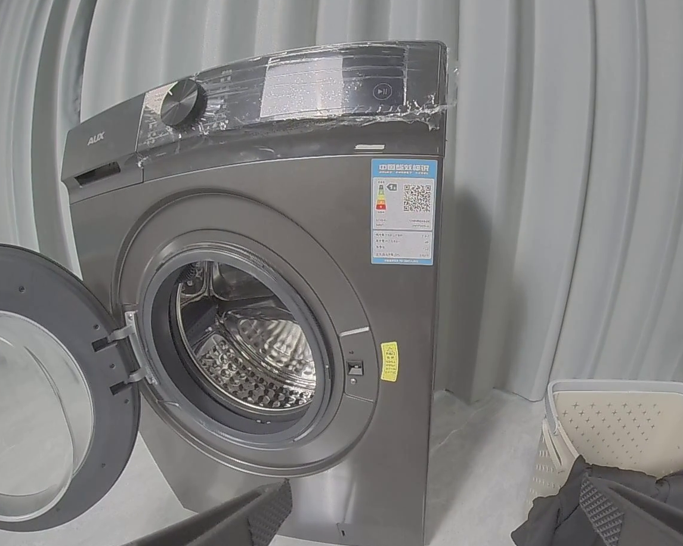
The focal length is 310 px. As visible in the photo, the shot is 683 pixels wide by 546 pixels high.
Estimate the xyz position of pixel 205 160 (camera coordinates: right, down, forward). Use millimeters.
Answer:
(-162, -132, 363)

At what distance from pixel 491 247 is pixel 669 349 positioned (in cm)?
82.9

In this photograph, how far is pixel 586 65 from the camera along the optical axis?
0.597m

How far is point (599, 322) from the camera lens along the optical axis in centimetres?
74.2

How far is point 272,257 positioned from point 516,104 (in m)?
0.764

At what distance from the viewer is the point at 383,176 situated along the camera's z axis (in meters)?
0.314

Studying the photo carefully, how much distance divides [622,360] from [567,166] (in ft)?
2.345

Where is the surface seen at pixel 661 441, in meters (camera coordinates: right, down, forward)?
(0.685, 0.354, 0.376)

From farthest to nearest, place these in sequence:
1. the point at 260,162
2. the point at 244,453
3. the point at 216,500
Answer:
the point at 216,500
the point at 244,453
the point at 260,162

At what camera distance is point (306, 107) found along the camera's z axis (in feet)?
1.025

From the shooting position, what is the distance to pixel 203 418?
49.0cm

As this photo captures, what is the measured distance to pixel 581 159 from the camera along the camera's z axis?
661 millimetres

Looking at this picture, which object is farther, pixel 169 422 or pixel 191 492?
pixel 191 492

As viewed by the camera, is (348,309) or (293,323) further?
(293,323)

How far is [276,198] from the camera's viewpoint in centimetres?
35.2

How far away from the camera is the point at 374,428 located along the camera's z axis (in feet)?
1.291

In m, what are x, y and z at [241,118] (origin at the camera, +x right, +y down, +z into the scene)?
(-0.114, -0.167, 0.334)

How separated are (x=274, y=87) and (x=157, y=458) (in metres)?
0.704

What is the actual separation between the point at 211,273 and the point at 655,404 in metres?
1.067

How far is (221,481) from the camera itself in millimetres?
527

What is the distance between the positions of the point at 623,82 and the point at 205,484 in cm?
145.5

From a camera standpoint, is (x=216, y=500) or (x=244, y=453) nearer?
(x=244, y=453)

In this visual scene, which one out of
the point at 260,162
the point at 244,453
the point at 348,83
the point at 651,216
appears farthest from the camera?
the point at 651,216
